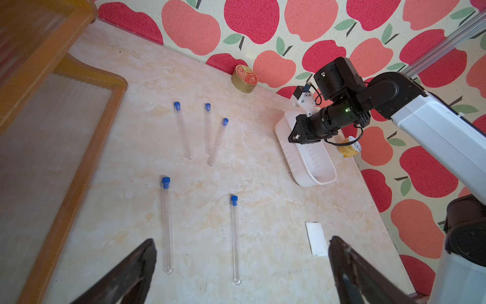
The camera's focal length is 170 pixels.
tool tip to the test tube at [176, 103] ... 0.431 m
